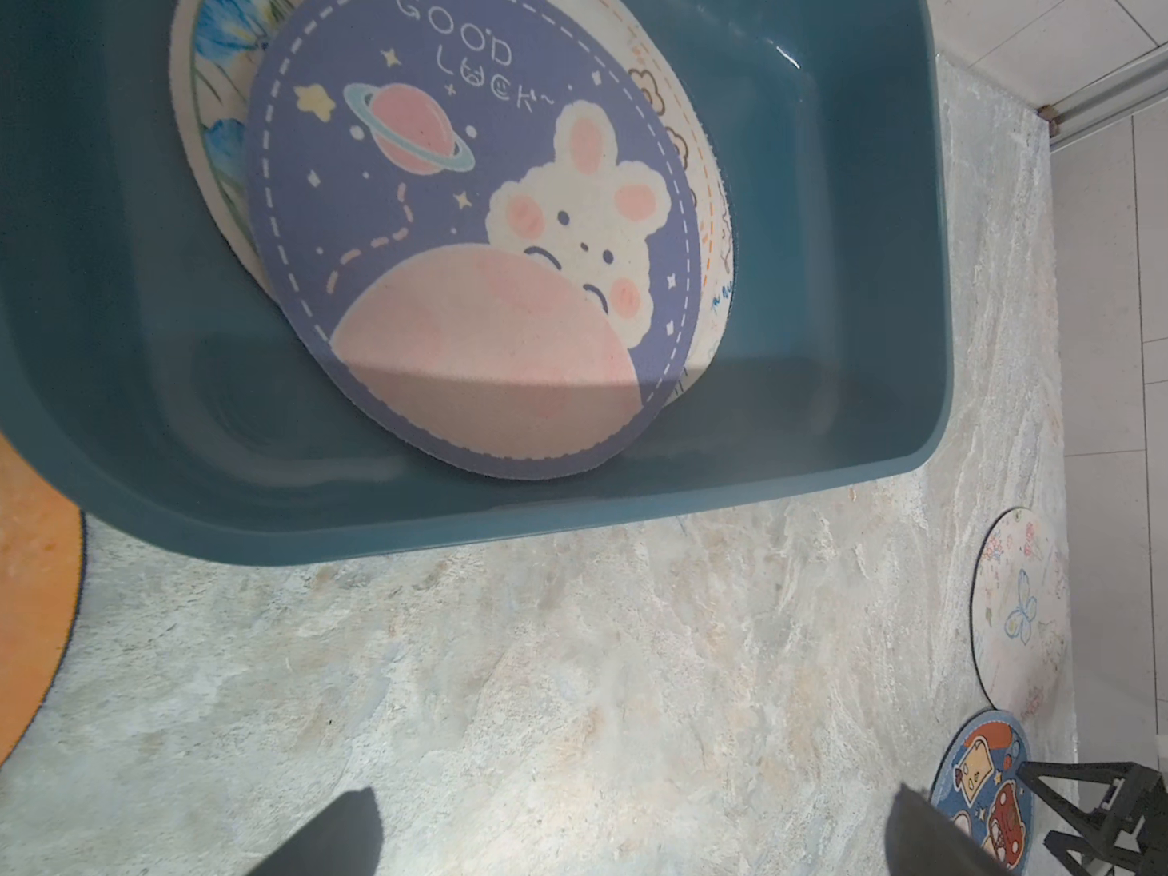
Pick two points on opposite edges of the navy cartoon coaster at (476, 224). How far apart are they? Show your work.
True span ≈ 17.3 cm
Opposite edges: (255, 239), (697, 239)
Apparent span = 697 - 255 = 442 px
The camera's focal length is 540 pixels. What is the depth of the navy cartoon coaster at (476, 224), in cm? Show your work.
Depth = focal length * true span / apparent span = 540 * 17.3 / 442 = 21.1 cm
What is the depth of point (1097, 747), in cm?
56.9
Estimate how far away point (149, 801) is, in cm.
16.2
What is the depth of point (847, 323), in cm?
31.5
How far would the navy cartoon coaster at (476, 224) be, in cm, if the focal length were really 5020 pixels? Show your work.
Depth = focal length * true span / apparent span = 5020 * 17.3 / 442 = 196.5 cm
